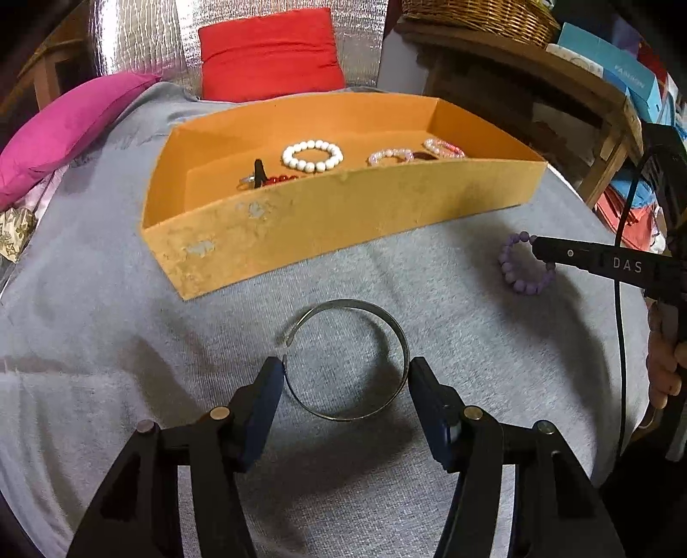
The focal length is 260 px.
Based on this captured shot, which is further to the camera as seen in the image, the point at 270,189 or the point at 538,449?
the point at 270,189

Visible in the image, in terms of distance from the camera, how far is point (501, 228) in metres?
0.216

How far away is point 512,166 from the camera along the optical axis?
7.04 inches

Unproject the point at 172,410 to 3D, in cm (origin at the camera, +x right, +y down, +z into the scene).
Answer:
(-9.6, 6.5, 11.5)

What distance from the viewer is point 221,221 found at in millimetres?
120

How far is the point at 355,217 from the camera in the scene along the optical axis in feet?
0.530

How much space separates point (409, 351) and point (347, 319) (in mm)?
40

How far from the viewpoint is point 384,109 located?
0.947 feet

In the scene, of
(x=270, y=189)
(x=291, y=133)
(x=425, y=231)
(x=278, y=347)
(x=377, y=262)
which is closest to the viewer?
(x=270, y=189)

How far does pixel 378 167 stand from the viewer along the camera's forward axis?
0.445 feet

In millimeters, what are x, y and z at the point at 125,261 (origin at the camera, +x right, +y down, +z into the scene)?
(-191, -29, 172)

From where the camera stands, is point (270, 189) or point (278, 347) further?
point (278, 347)

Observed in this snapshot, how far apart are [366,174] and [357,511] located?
177mm

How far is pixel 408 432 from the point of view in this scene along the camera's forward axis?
11.8 centimetres

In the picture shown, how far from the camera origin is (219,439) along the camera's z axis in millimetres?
64

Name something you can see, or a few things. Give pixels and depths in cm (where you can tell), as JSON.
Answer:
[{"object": "gray cloth", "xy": [107, 326]}, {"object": "white bead bracelet", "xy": [312, 156]}, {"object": "red cushion", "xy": [271, 58]}, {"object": "pink cushion", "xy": [73, 125]}, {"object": "orange box", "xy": [301, 223], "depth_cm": 14.7}, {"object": "pale pink bracelet", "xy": [390, 156]}]

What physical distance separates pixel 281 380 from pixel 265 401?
22 mm

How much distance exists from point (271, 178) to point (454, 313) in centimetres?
17.4
